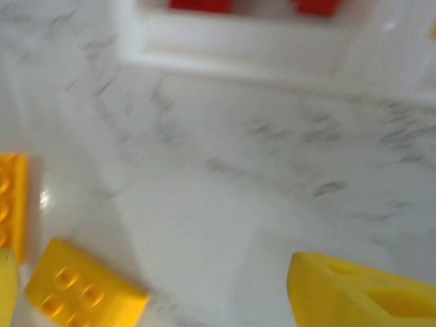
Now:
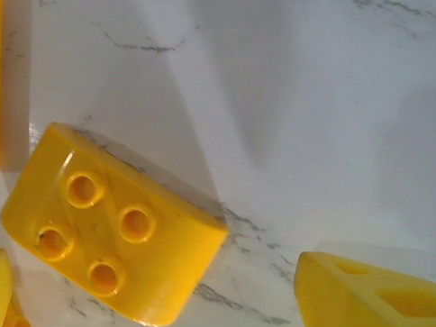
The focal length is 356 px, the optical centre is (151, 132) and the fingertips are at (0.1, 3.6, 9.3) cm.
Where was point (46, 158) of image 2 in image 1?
[48, 258]
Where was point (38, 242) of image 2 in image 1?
[43, 307]
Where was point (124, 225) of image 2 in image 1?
[86, 297]
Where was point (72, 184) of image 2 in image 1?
[61, 274]
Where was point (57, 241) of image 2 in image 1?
[53, 306]
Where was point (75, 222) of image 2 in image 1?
[62, 295]
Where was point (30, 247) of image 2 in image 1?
[40, 309]
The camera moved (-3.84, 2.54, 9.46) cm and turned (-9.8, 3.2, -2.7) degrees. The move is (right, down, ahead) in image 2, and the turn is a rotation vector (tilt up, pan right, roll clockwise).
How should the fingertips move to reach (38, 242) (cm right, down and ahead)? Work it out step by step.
In image 1: (43, 307)
Lens distortion: small
Corrected for the turn = (43, 307) rotated by (9.8, -3.2, 2.7) degrees = (22, 234)
Shift in x = 22 - 38 = -16 px
Pixels from centre = 22 - 151 = -129 px
Depth = (focal length × move right - pixels from centre × move ahead) / shift = (356 × (-3.84) - (-129) × 9.46) / (-16) = (-1367.04 - (-1220.34)) / (-16) = -146.7 / (-16) = 9.2 cm
Right of the camera = (x - centre x) × depth / focal length = (38 - 151) × 9.2 / 356 = -2.9 cm
Down from the camera = (y - centre y) × depth / focal length = (242 - 132) × 9.2 / 356 = 2.8 cm
Offset = (right, down, depth) - fingertips = (-2.9, 2.8, 9.2) - (0.1, 3.6, 9.3) = (-3.0, -0.8, -0.1) cm
Between the fingers? maybe
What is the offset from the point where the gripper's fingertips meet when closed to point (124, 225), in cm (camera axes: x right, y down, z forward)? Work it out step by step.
In image 1: (86, 297)
Lens distortion: small
Corrected for the turn = (86, 297) rotated by (9.8, -3.2, 2.7) degrees = (64, 226)
Shift in x = 64 - 124 = -60 px
Pixels from centre = 64 - 151 = -87 px
Depth = (focal length × move right - pixels from centre × move ahead) / shift = (356 × (-3.84) - (-87) × 9.46) / (-60) = (-1367.04 - (-823.02)) / (-60) = -544.02 / (-60) = 9.1 cm
Right of the camera = (x - centre x) × depth / focal length = (124 - 151) × 9.1 / 356 = -0.7 cm
Down from the camera = (y - centre y) × depth / focal length = (225 - 132) × 9.1 / 356 = 2.4 cm
Offset = (right, down, depth) - fingertips = (-0.7, 2.4, 9.1) - (0.1, 3.6, 9.3) = (-0.8, -1.2, -0.2) cm
Between the fingers? maybe
